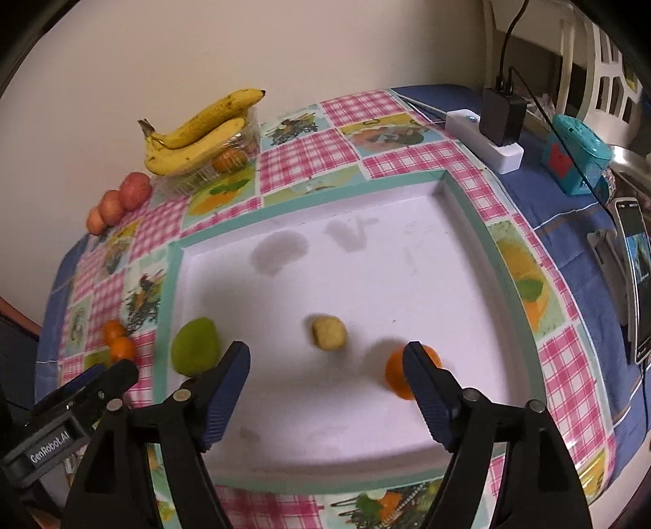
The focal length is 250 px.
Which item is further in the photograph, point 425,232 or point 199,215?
point 199,215

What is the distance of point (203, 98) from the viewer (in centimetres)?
33.1

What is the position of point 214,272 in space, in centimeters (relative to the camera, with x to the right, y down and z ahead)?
(-11.3, -0.8, 24.0)

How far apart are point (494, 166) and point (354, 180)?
0.17 metres

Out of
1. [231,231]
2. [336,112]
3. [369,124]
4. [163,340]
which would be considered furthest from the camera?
[336,112]

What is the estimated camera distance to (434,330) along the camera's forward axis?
0.540 ft

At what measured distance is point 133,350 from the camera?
213 millimetres

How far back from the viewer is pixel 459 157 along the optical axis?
23.1 cm

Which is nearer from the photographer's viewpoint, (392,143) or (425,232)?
(425,232)

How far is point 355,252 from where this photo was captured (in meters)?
0.21

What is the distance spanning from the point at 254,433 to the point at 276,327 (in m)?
0.09

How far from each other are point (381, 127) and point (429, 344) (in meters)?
0.30

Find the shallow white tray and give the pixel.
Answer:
(406,261)

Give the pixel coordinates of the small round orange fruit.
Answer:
(396, 375)

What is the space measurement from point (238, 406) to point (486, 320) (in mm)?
202

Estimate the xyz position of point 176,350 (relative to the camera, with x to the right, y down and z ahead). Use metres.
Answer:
(-0.116, 0.055, 0.167)

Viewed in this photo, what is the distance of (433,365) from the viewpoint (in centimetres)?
8.4

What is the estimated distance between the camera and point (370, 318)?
18.1 centimetres

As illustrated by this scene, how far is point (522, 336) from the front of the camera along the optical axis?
0.13 meters
